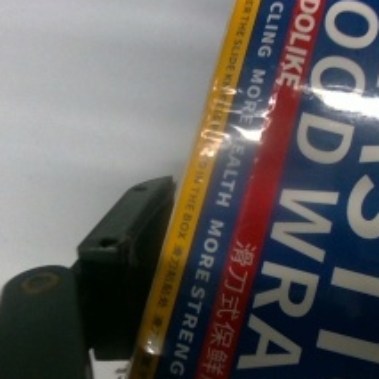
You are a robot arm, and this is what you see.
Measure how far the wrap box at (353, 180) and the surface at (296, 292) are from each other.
2.2 centimetres.

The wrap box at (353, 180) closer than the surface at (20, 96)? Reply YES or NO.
YES.

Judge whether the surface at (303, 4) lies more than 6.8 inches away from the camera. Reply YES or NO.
NO.

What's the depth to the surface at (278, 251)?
6.6 centimetres.

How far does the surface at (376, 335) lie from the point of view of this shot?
6.1 centimetres.

